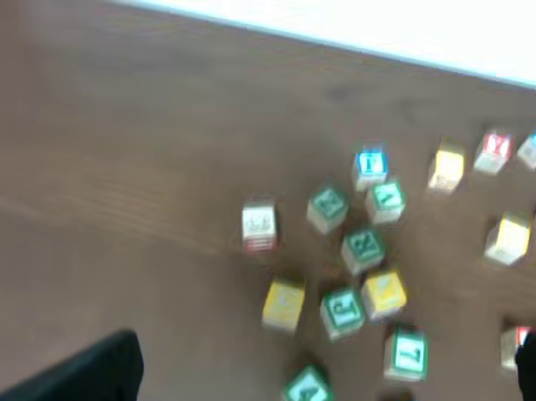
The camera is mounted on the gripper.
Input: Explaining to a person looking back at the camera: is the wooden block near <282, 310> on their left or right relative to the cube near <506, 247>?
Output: right
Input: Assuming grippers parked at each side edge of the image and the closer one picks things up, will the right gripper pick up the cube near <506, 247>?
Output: yes
